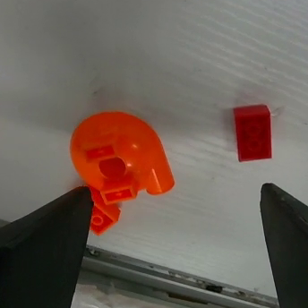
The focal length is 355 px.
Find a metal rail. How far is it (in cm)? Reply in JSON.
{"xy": [168, 279], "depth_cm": 23.0}
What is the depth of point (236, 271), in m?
0.217
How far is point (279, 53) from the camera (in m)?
0.154
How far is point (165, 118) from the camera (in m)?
0.170
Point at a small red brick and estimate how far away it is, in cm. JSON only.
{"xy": [252, 131], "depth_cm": 16.1}
